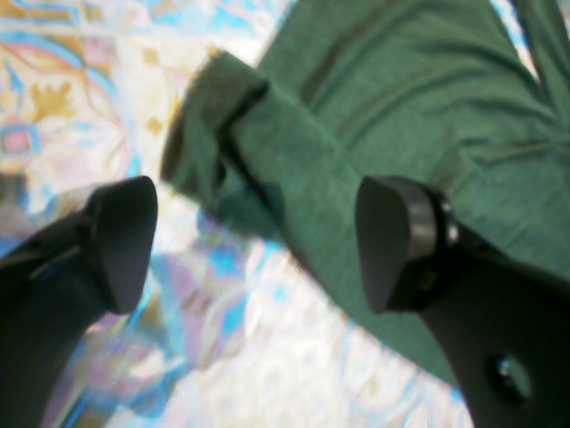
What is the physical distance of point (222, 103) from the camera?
6.59 inches

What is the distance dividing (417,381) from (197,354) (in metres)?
0.186

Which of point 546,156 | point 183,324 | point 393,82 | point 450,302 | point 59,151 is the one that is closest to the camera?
point 450,302

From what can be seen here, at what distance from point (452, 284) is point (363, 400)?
0.632 ft

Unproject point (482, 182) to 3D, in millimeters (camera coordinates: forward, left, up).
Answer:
(315, -186, 30)

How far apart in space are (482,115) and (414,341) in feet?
0.719

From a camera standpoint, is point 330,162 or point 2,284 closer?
point 2,284

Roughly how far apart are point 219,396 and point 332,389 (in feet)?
0.261

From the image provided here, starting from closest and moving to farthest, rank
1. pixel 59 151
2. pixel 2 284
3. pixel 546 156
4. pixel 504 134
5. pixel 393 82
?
pixel 2 284 < pixel 59 151 < pixel 393 82 < pixel 504 134 < pixel 546 156

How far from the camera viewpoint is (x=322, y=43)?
0.212 meters

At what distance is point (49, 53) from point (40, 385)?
0.132 metres

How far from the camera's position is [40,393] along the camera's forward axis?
0.064 metres

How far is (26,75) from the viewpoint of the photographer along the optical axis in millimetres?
126

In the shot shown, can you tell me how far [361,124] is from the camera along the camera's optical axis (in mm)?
228

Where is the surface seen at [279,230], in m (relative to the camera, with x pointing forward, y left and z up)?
(0.191, 0.004, -0.010)

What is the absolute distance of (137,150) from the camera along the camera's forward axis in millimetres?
148

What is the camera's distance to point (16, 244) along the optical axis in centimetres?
12.2

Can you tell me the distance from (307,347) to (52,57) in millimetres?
199

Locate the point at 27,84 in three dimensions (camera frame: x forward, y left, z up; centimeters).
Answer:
(12.6, 10.6, 5.3)

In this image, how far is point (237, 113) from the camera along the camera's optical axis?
0.171 m

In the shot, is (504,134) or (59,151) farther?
(504,134)

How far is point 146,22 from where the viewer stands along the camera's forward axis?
152mm
